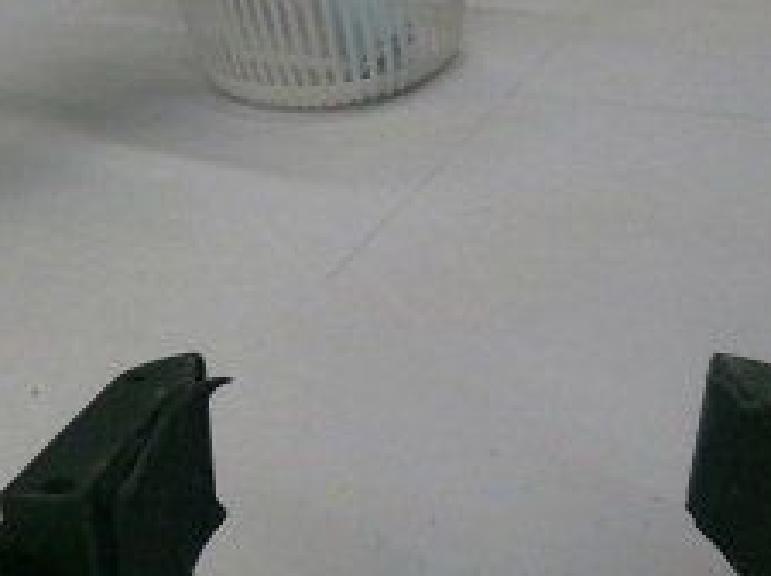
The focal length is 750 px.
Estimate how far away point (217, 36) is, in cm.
31.4
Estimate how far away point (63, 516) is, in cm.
6.7
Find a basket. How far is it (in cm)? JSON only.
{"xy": [320, 32], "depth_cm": 29.0}
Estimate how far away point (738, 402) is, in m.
0.092
